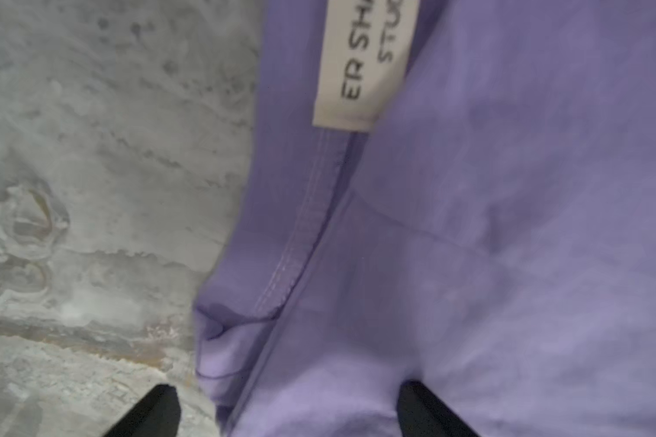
Q: Which is closer to the end-of-arm tool, the lavender shirt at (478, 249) or the cream sewn-in tag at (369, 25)? Return JSON.
A: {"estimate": "lavender shirt"}
